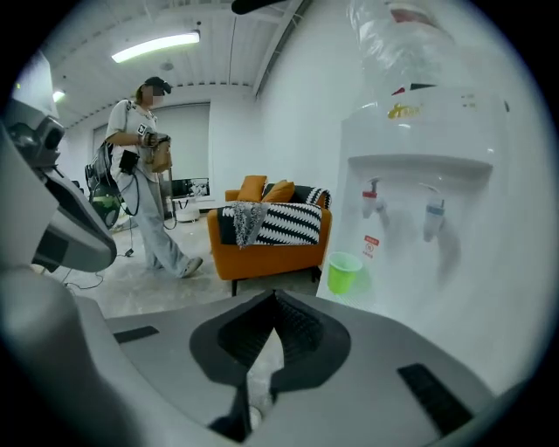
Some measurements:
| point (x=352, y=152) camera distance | 9.1 inches |
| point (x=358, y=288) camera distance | 10.4 inches |
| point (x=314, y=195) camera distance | 32.1 inches |
